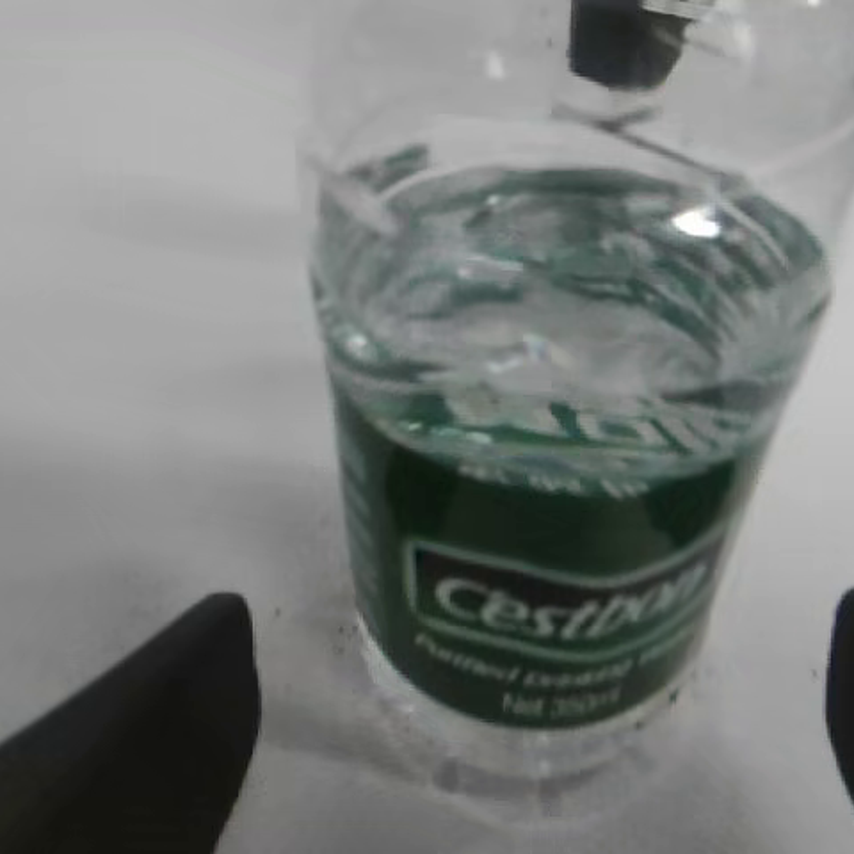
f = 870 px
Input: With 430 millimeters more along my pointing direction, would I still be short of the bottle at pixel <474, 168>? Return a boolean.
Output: false
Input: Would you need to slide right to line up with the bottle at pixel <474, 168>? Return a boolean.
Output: false
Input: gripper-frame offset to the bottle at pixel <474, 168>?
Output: 21 millimeters left; 42 millimeters up; 207 millimeters forward
